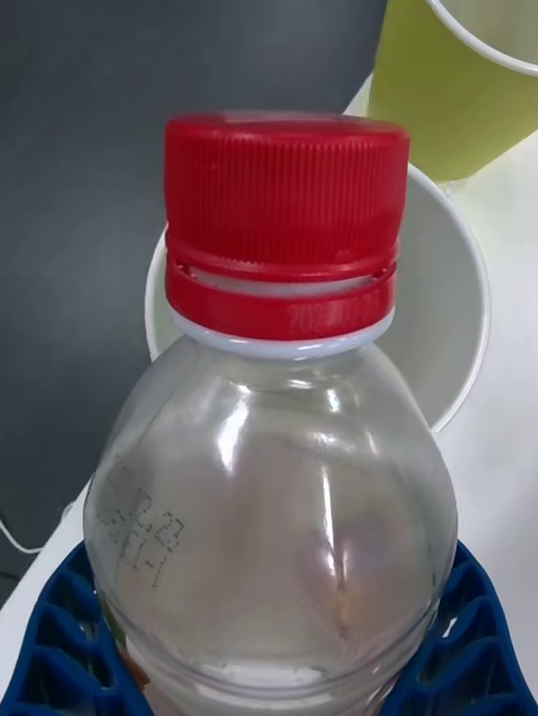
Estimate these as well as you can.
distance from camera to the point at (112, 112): 1.25 m
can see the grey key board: No
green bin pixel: (466, 85)
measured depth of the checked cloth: Can't see any checked cloth
